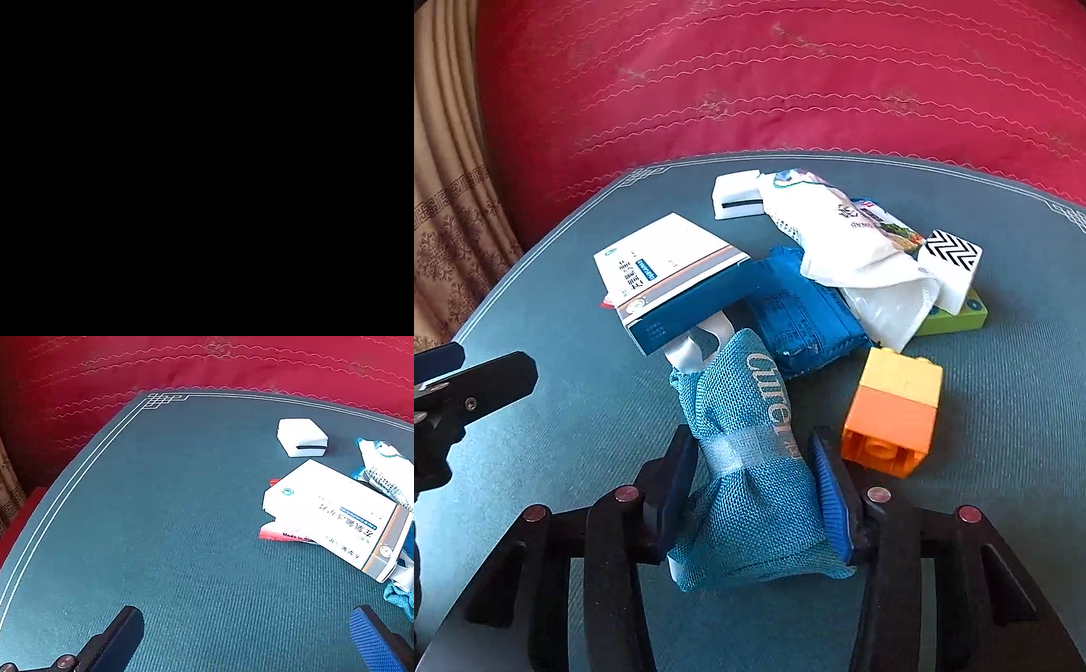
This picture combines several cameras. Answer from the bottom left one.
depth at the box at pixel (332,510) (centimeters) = 15.0
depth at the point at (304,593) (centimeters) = 15.5
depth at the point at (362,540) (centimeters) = 13.0
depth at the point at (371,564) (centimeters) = 12.2
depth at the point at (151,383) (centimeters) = 49.4
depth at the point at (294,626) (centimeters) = 14.0
